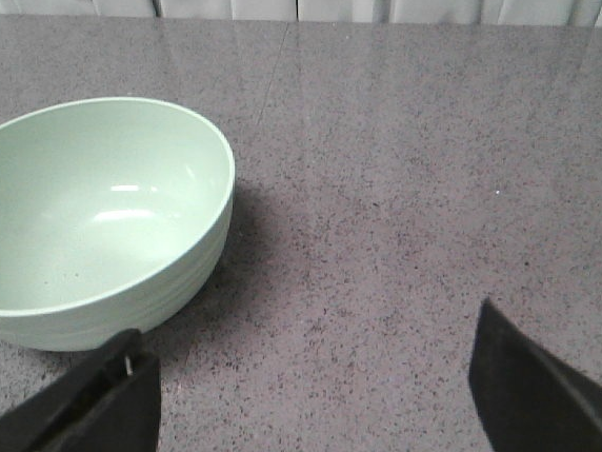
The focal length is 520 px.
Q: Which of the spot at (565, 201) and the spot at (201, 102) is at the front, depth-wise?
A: The spot at (565, 201).
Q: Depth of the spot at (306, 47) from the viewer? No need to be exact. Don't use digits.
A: Sixty-five centimetres.
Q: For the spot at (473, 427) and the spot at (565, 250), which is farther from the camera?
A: The spot at (565, 250).
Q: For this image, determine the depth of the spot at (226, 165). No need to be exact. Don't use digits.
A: Thirty-four centimetres.
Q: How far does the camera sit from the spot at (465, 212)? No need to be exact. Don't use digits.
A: Forty-three centimetres.
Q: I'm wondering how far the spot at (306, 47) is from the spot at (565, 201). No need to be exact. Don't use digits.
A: Thirty-six centimetres.
